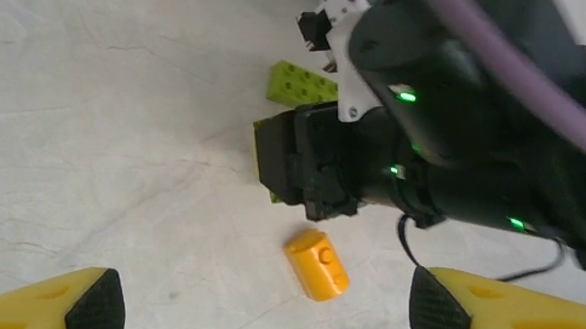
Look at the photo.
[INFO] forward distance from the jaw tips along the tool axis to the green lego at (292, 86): 30 cm.
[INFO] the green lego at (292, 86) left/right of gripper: Right.
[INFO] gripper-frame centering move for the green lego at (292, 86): Right by 2 cm / down by 8 cm.
